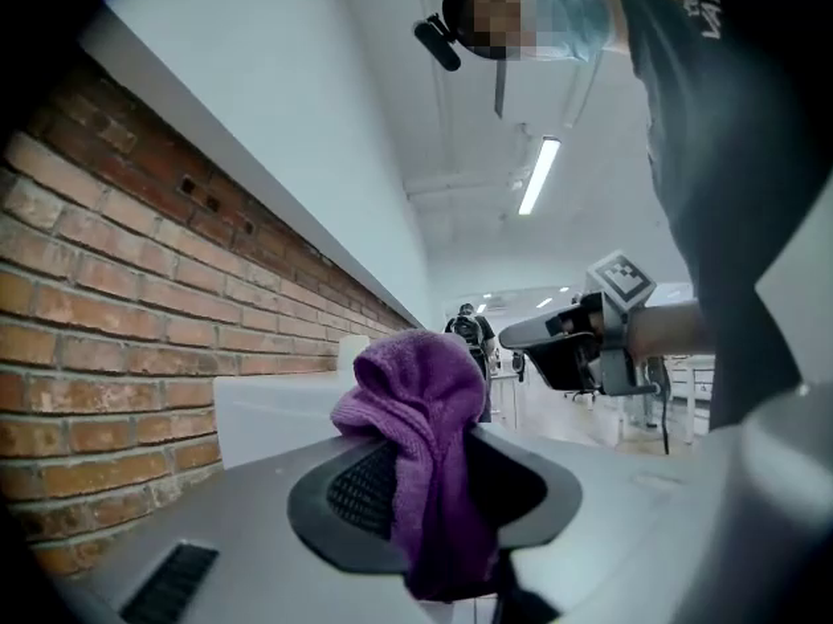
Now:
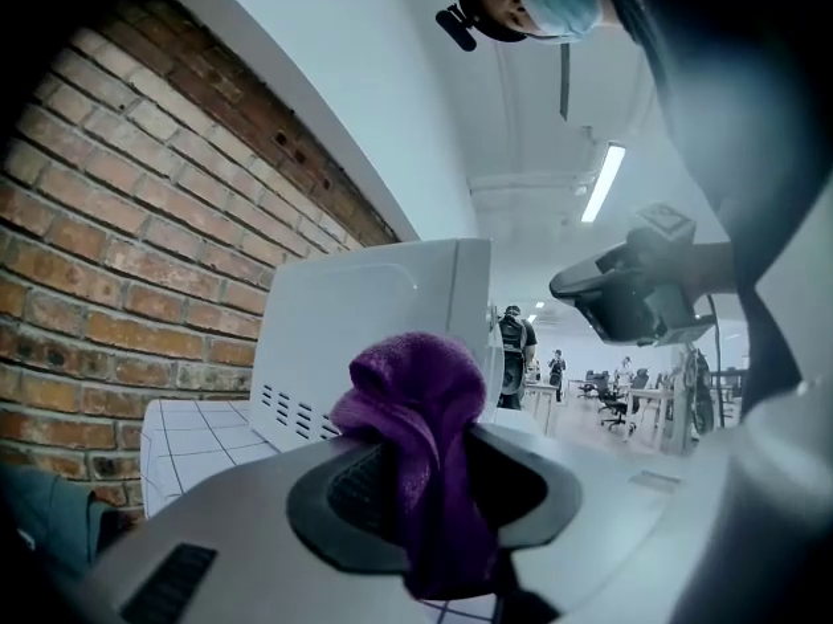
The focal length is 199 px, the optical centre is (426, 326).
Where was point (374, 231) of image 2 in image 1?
[311, 266]
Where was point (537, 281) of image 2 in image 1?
[481, 277]
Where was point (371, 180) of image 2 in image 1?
[299, 216]
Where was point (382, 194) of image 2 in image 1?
[313, 228]
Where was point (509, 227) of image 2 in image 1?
[448, 226]
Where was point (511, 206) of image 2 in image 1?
[449, 206]
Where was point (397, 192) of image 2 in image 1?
[331, 223]
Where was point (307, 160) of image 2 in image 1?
[222, 205]
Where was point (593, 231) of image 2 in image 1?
[531, 222]
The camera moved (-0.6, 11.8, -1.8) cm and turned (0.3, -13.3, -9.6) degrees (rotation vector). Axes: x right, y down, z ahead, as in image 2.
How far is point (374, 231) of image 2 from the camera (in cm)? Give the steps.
Match in image 1: (311, 266)
Lens distortion: too large to triangulate
Estimated depth ≈ 76.2 cm
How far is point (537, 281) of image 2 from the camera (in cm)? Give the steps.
Match in image 1: (481, 277)
Lens distortion: too large to triangulate
Estimated depth ≈ 380.7 cm
